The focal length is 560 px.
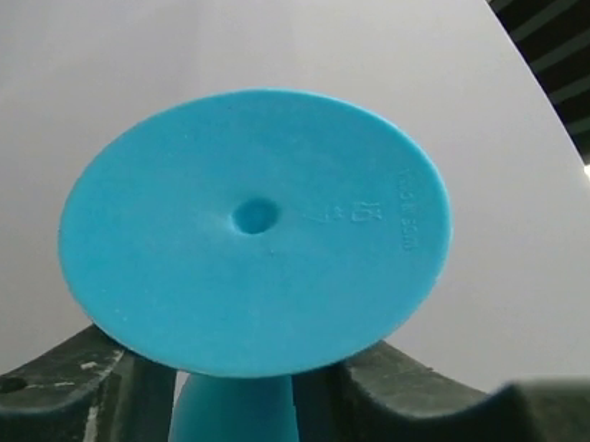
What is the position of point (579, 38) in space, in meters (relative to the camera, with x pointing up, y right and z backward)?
(0.630, 0.974, -2.018)

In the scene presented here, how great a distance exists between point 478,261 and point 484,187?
0.081m

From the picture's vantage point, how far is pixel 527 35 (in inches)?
87.25

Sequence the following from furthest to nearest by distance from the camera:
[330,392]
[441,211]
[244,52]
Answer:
[244,52]
[441,211]
[330,392]

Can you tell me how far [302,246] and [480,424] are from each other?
0.066 metres

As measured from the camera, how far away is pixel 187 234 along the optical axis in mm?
107

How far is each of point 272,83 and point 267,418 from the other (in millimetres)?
516

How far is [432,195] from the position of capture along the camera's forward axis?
0.110m

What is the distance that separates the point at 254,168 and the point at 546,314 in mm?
602

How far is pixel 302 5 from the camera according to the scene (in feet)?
2.064

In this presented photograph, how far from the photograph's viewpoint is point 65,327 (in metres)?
0.574

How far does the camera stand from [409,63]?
631mm

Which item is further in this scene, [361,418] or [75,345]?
[75,345]

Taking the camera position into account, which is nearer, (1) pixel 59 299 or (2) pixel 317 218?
(2) pixel 317 218

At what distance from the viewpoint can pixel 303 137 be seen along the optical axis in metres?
0.119

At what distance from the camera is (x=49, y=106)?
0.594m

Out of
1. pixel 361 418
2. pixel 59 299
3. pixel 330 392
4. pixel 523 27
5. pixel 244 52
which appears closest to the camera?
pixel 361 418

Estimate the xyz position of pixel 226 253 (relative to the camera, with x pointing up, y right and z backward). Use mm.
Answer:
(-6, -13, -105)

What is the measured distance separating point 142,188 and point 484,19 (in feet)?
2.029

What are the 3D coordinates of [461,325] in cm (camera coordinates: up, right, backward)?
(-11.2, 17.7, -62.3)

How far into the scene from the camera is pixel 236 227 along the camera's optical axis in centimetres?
10.9

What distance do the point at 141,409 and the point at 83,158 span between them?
1.777 feet

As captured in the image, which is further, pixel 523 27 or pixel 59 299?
pixel 523 27
